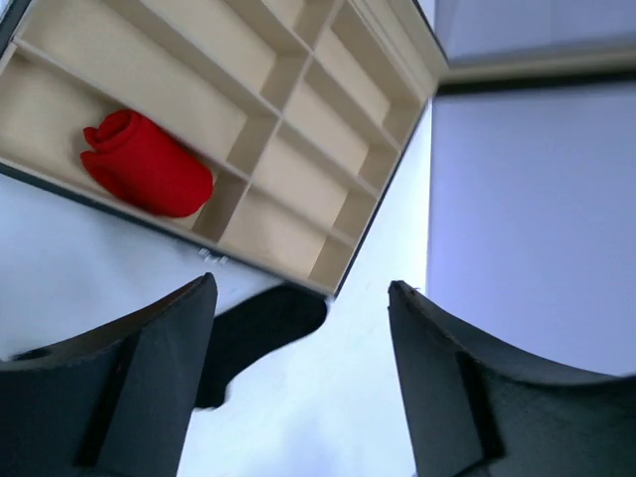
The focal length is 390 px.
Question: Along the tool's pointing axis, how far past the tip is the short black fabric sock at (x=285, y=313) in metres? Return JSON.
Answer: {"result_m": 0.131}

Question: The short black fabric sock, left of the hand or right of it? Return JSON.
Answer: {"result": "left"}

